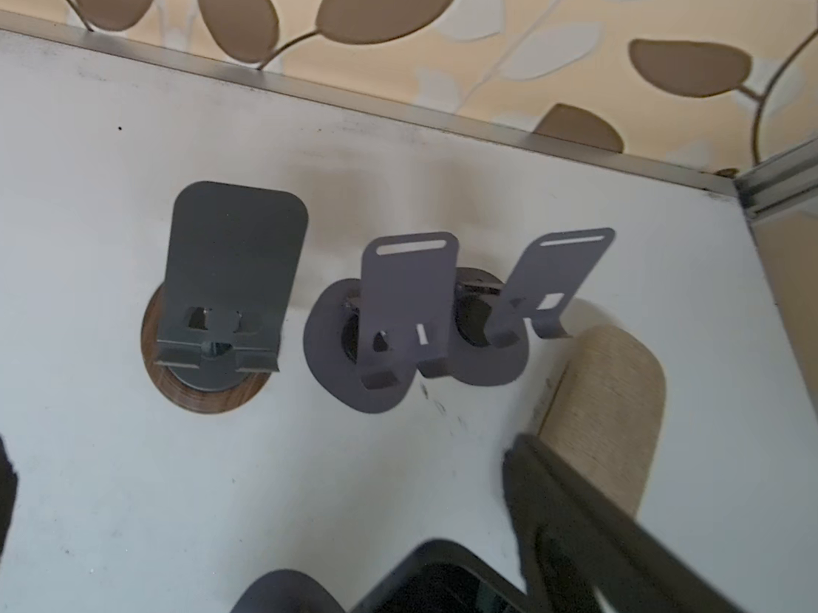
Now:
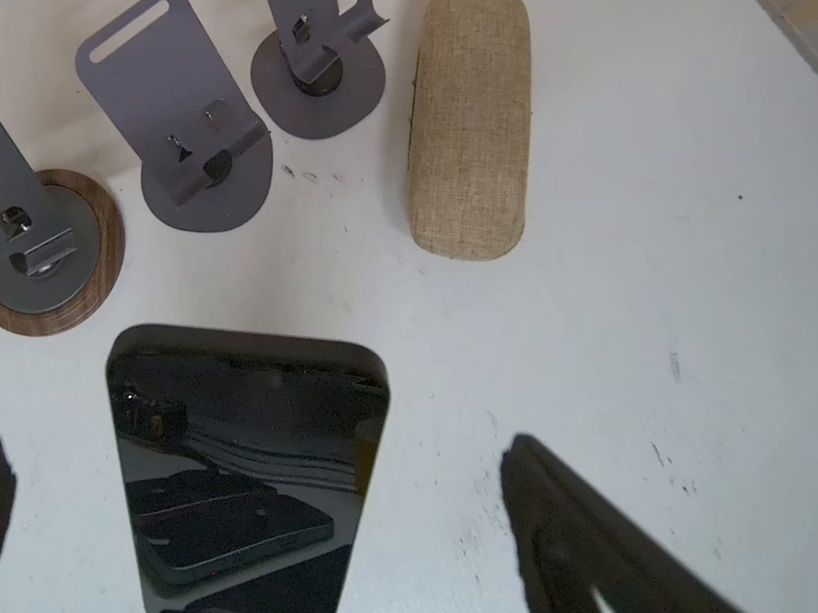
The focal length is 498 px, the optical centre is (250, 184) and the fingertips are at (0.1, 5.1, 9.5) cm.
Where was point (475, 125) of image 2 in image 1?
[605, 461]
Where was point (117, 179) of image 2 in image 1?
[292, 310]
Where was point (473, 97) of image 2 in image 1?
[609, 436]
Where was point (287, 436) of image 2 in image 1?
out of view
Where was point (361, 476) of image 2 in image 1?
out of view
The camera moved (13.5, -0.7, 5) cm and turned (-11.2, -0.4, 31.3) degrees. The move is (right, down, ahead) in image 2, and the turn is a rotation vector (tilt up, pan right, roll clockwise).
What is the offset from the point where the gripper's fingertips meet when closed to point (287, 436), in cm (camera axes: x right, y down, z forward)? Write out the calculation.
Same point in image 1: out of view, so can't triangulate
Depth by eye ≈ 13.2 cm
Right of the camera ≈ 1.0 cm
Down from the camera ≈ 6.2 cm
From the fingertips = (right, down, depth) - fingertips = (1.0, 6.2, 13.2) - (0.1, 5.1, 9.5) = (0.9, 1.1, 3.7) cm
Between the fingers? no
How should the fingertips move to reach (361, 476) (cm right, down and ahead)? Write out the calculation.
Same point in image 1: out of view, so can't triangulate
Depth by eye ≈ 13.9 cm
Right of the camera ≈ 3.1 cm
Down from the camera ≈ 7.6 cm
From the fingertips = (right, down, depth) - fingertips = (3.1, 7.6, 13.9) - (0.1, 5.1, 9.5) = (3.0, 2.5, 4.4) cm
Between the fingers? no
